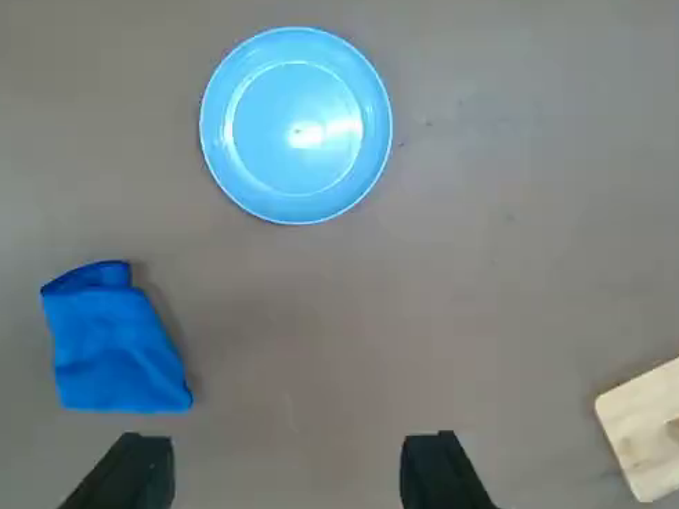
- Do you have the plastic plate in sight?
- yes
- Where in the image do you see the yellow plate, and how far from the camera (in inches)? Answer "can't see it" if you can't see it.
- can't see it
- At which pixel can you see a blue cloth, and how far away, in inches? Answer "can't see it" if you can't see it.
- (111, 342), 22.4 inches
